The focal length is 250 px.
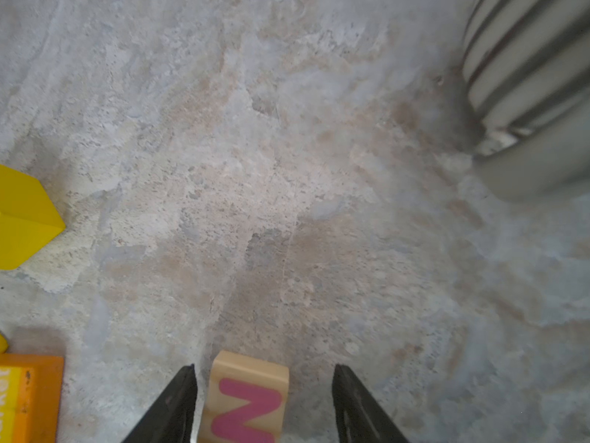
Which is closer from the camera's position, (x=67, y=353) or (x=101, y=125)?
(x=67, y=353)

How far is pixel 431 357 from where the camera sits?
109 mm

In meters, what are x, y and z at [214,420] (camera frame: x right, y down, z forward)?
(-0.029, 0.067, 0.082)

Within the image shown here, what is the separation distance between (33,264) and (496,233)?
0.696 feet

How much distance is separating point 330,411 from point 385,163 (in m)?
0.104

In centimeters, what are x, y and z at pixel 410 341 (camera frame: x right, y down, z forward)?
(4.8, 4.8, 10.9)

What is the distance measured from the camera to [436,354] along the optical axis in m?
0.109

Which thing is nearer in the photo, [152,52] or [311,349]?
[311,349]

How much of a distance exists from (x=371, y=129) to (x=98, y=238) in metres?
0.138

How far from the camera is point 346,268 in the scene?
0.113 m

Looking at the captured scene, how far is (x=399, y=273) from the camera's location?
11.4cm

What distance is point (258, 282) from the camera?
10.9 cm

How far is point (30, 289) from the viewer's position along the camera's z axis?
10.0 centimetres

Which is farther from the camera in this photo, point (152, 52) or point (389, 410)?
point (152, 52)

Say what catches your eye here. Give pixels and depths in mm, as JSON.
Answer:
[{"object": "pink-lettered wooden cube", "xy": [247, 399], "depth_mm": 84}]

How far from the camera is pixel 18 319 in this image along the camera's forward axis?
9.7 centimetres

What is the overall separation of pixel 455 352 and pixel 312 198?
85 millimetres

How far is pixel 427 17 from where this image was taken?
0.450ft
